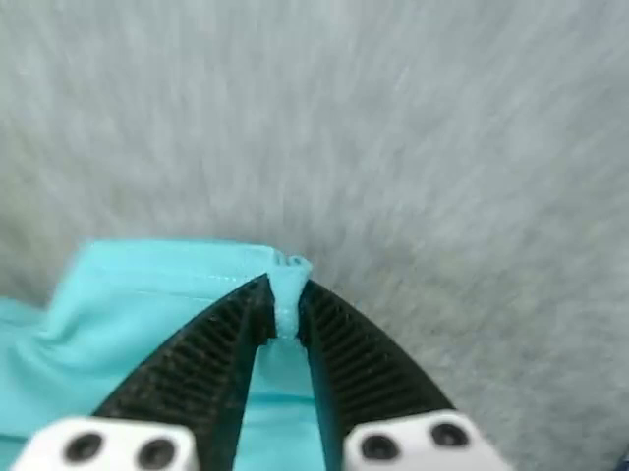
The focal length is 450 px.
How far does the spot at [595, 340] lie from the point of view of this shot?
20.2 cm
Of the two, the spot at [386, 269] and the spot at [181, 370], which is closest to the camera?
the spot at [181, 370]
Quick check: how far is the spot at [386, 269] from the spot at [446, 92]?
8.4 cm
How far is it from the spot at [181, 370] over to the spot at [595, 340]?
19.1 cm
